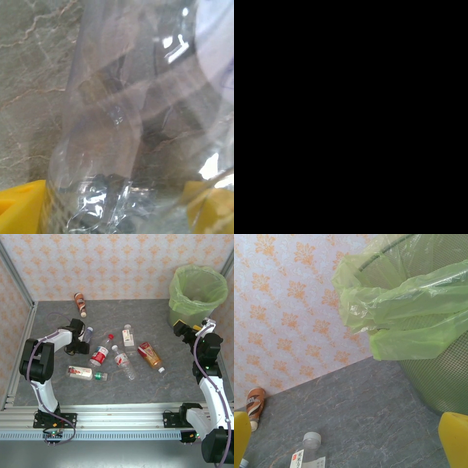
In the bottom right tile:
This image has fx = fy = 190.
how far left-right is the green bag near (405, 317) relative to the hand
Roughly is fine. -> right by 6 cm
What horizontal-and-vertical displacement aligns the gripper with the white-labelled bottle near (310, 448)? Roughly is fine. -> left by 8 cm, then down by 33 cm
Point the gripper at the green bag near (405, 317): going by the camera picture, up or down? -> up
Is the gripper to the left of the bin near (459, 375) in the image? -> yep
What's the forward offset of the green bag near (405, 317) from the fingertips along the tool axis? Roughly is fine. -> 12 cm
